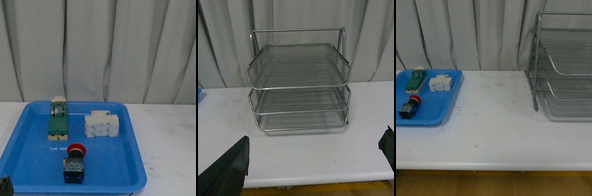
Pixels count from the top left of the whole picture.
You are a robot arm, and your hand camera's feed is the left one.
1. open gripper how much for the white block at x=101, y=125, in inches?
Maybe 3.0 inches.
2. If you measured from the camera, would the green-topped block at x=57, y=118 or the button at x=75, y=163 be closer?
the button
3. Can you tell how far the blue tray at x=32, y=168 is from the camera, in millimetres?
It's about 497 millimetres away.
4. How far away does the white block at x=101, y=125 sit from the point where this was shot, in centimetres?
I'd estimate 58.6 centimetres.
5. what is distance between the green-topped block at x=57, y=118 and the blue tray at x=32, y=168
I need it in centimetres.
My estimate is 14.9 centimetres.
